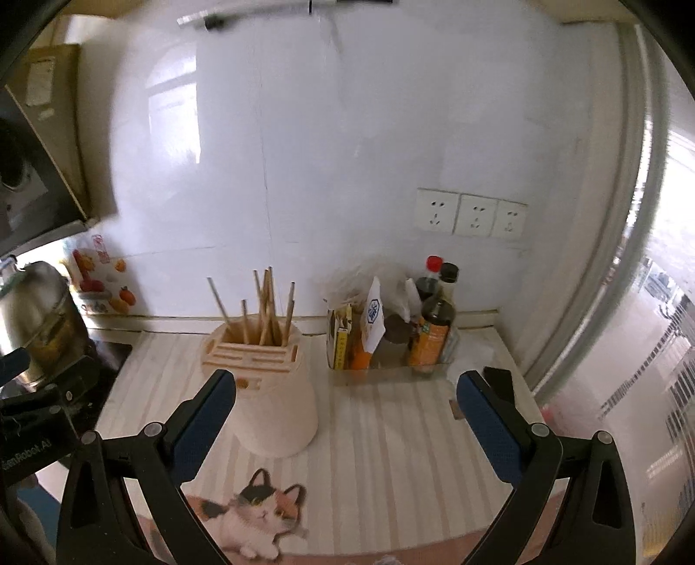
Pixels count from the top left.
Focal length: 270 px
- camera depth of the spot at (x=283, y=391): 0.287 metres
- farther of the spot at (x=210, y=326) and the spot at (x=407, y=348): the spot at (x=210, y=326)
- measured depth of the spot at (x=270, y=77): 0.298 metres
- depth to the spot at (x=560, y=276): 0.432 metres
- line length the spot at (x=283, y=391) to the spot at (x=317, y=434): 0.184 metres
